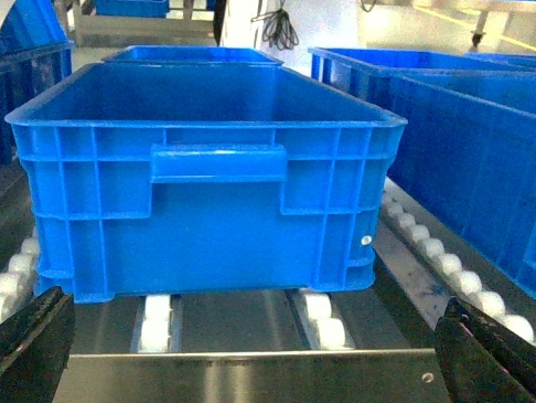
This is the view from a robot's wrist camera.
Estimate how much forward motion is left before the fingertips draw even with the crate. Use mm. Number only. -> 232
Is the gripper pointing at the crate tightly enough, meaning within 50 mm? Yes or no? -> No
